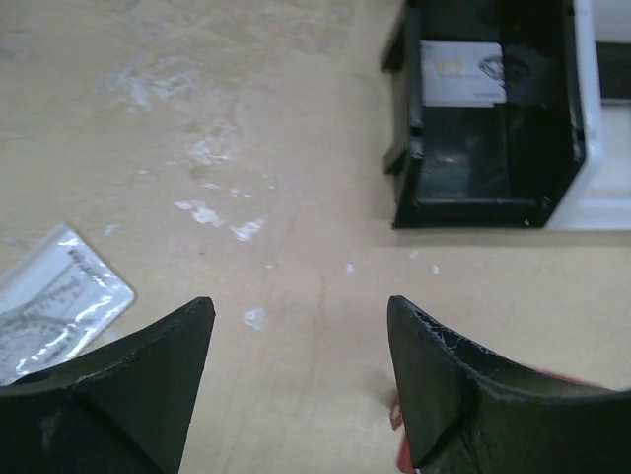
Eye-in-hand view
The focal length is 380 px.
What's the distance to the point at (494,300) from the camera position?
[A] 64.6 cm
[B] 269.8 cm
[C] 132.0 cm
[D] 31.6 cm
D
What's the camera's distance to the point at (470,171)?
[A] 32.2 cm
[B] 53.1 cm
A
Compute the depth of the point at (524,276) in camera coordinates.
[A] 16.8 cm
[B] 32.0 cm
B
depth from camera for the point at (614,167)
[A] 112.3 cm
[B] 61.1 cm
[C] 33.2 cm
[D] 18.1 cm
C
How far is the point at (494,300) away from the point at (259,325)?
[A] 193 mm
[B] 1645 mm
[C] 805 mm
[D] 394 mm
A
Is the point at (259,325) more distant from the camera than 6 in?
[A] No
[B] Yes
B
